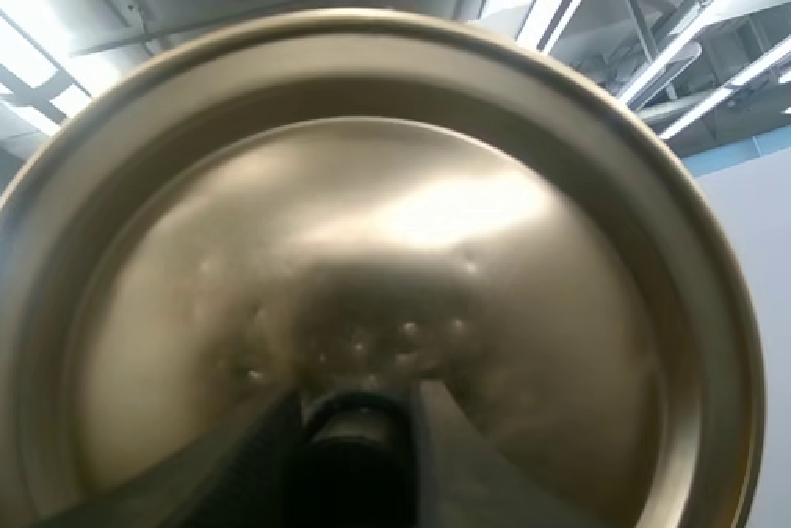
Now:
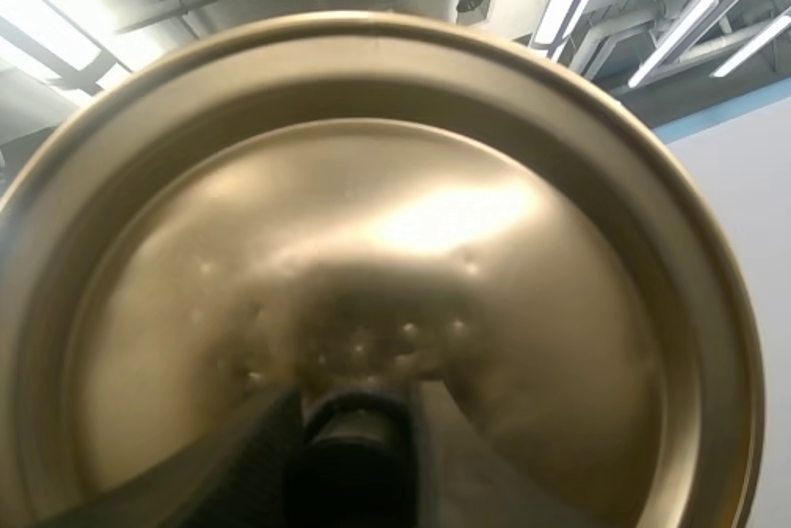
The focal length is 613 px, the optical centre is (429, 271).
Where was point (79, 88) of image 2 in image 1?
[31, 105]
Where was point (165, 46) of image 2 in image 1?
[124, 68]
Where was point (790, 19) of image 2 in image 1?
[729, 91]
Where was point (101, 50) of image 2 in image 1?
[58, 70]
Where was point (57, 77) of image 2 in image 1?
[8, 92]
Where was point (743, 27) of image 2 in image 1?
[687, 95]
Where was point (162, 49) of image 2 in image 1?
[121, 73]
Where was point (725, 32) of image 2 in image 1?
[671, 98]
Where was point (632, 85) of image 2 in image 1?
hidden
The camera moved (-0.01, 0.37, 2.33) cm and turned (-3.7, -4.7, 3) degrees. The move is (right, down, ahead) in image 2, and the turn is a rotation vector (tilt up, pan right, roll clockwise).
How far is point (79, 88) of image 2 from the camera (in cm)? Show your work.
Match in image 1: (31, 105)
Lens distortion: small
With the camera's turn undone = (31, 105) rotated by (3.7, 4.7, -3) degrees = (84, 90)
Shift in x = 84 − 79 = 5 px, too small to triangulate
Depth ≈ 207.5 cm
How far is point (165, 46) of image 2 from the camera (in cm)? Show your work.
Match in image 1: (124, 68)
Lens distortion: small
With the camera's turn undone = (124, 68) rotated by (3.7, 4.7, -3) degrees = (167, 46)
Shift in x = 167 − 165 = 2 px, too small to triangulate
Depth ≈ 237.0 cm
